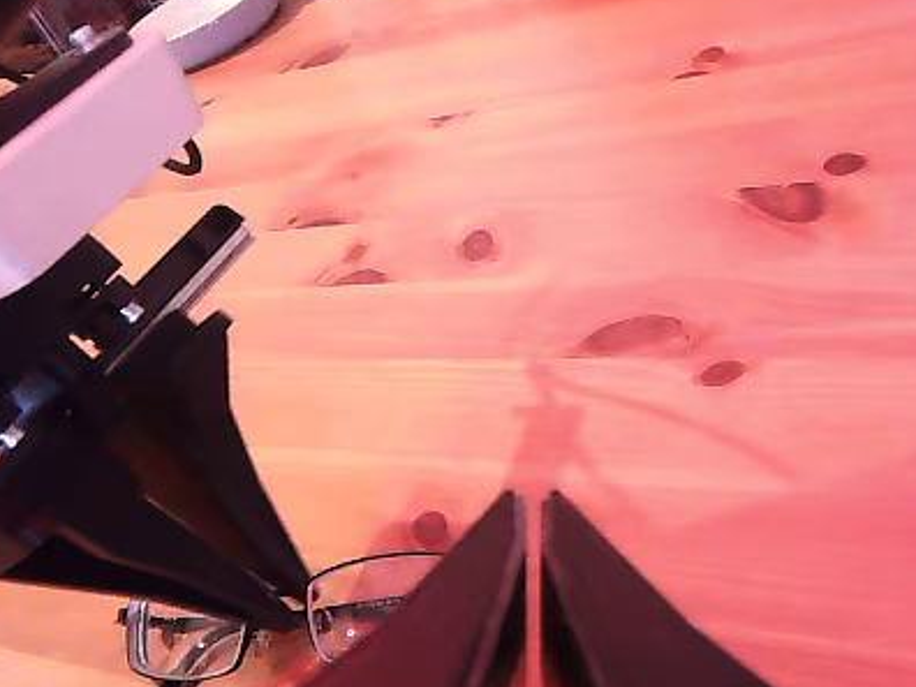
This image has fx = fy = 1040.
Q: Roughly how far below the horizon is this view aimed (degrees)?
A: 34
